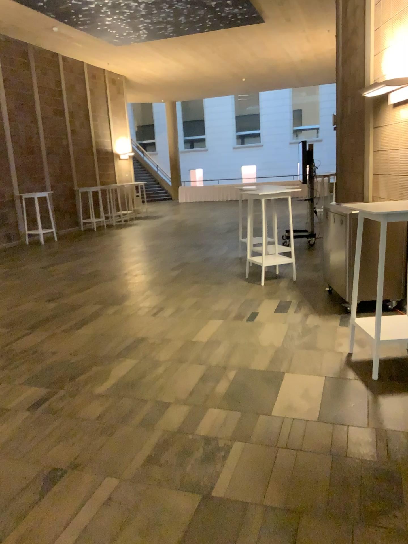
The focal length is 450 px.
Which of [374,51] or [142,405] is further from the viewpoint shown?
[374,51]

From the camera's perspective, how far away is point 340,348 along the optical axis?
3.72 m

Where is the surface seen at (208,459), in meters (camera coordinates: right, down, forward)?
(0.03, 1.02, 2.41)

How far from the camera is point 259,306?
16.1ft

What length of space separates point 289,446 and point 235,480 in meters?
0.40

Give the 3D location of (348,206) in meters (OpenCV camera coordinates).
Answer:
(1.06, -0.44, 3.32)

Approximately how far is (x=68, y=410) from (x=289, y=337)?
195 centimetres

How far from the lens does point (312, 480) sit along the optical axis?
221 cm

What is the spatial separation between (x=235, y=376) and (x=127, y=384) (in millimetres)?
790

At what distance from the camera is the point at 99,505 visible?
2119mm

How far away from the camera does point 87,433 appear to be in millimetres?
2717

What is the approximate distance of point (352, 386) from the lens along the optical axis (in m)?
3.07

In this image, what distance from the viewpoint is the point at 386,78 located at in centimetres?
460

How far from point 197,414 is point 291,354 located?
1111mm

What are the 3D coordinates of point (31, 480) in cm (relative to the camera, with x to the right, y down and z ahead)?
(-87, 109, 232)

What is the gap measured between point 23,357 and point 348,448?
2.75 metres

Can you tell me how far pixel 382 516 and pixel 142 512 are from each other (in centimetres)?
106

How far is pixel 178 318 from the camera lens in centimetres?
466

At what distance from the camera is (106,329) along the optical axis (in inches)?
175
